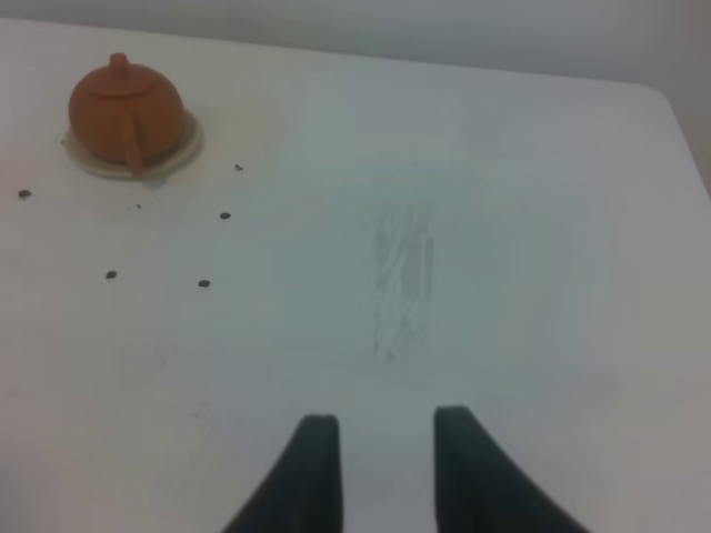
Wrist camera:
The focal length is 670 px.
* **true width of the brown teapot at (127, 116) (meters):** 0.08
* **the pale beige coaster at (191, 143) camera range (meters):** 0.56
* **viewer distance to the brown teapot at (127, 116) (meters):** 0.52
